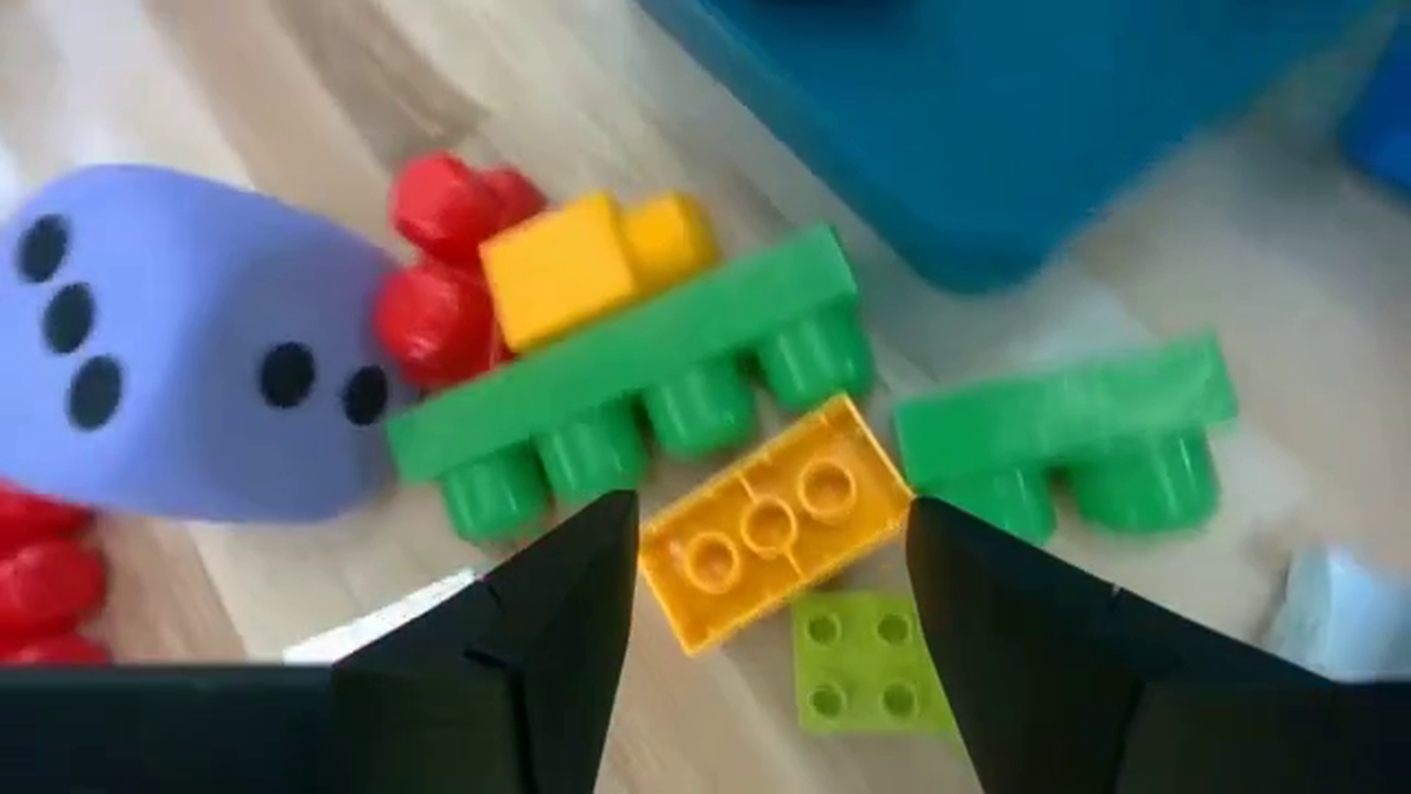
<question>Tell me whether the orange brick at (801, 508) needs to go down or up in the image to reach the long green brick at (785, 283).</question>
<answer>Up</answer>
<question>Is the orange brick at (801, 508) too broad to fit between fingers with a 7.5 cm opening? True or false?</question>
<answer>False</answer>
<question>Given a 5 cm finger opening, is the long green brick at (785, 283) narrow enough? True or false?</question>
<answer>True</answer>
